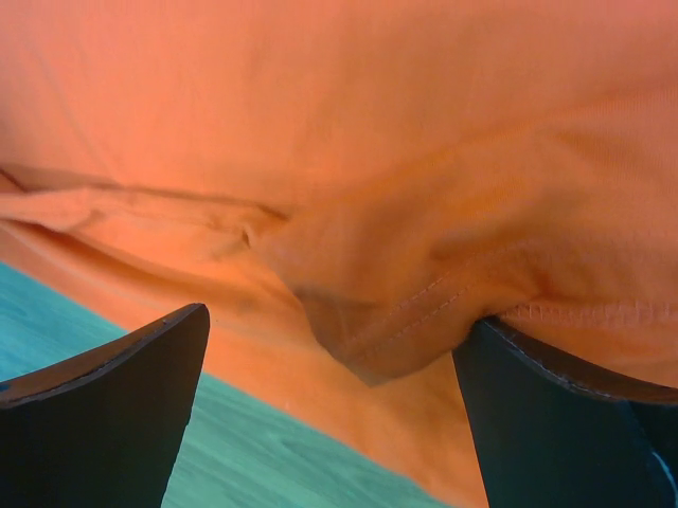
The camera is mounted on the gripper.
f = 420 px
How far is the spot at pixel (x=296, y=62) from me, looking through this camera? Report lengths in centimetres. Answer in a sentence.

From the viewpoint of this photo, the spot at pixel (x=296, y=62) is 15.3 cm away.

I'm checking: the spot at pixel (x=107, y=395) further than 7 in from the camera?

nope

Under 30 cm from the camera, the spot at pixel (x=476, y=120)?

yep

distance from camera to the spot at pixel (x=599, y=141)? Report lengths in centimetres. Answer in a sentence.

The spot at pixel (x=599, y=141) appears at a camera distance of 11.8 cm.

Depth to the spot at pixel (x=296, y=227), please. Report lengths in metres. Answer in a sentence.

Measured from the camera, the spot at pixel (x=296, y=227) is 0.163 m away.

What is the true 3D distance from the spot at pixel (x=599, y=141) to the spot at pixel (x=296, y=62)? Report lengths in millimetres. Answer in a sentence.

The spot at pixel (x=296, y=62) lies at a distance from the spot at pixel (x=599, y=141) of about 104 mm.

